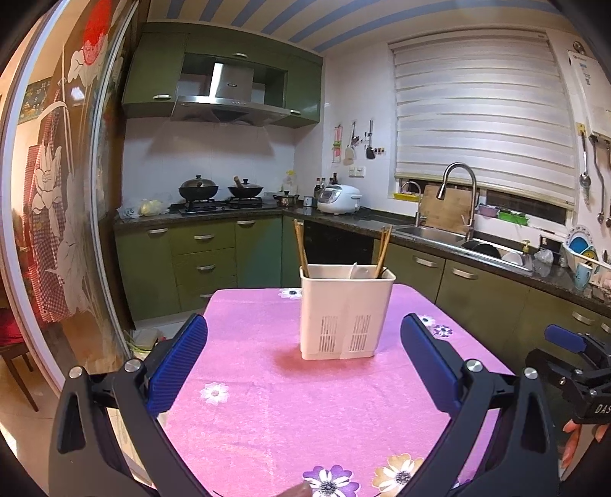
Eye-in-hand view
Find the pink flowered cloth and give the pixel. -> x=290, y=413
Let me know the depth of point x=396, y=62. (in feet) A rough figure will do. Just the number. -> 5
